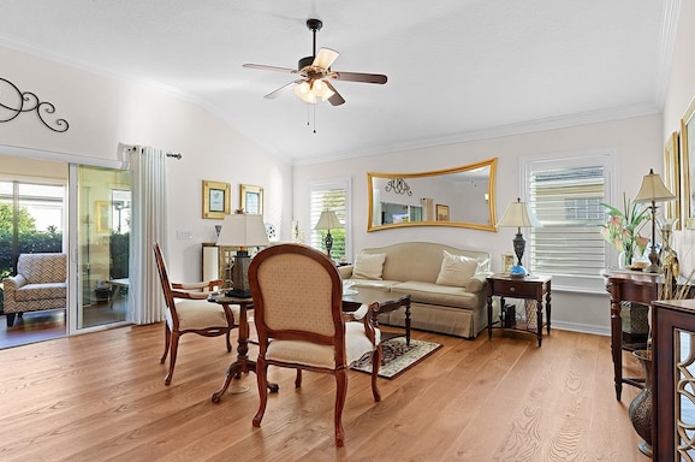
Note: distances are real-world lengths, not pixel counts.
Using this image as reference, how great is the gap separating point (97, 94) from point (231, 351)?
3.36 metres

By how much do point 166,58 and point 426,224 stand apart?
12.8 feet

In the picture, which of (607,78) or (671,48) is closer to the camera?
(671,48)

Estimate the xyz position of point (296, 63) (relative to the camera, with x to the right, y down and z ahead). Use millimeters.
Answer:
(-556, -1805, 4320)

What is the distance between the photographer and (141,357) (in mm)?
3666

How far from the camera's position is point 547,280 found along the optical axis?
14.9 ft

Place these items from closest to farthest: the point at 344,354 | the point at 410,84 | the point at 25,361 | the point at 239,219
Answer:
the point at 344,354, the point at 239,219, the point at 25,361, the point at 410,84

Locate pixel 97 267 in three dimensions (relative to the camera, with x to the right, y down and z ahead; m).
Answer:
(-3.09, 0.46, 4.84)

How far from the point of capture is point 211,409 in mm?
2579

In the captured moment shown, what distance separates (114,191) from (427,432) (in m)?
4.64

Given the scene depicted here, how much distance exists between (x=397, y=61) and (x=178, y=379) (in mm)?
3592

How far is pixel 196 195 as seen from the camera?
5655mm

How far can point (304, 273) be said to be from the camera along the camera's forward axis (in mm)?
2259

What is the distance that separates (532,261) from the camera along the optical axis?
4986 mm

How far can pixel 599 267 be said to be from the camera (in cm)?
461

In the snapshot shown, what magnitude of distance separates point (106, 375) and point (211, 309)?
1.01 meters

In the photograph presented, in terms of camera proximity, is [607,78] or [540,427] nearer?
[540,427]

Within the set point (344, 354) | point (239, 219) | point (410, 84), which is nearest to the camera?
point (344, 354)

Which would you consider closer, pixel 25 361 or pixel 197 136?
pixel 25 361

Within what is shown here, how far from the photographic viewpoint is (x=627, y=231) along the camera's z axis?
385cm

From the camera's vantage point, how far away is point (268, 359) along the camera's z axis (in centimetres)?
240

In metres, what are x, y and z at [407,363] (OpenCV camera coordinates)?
(0.52, 1.17, 3.49)

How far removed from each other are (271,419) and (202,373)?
107 cm
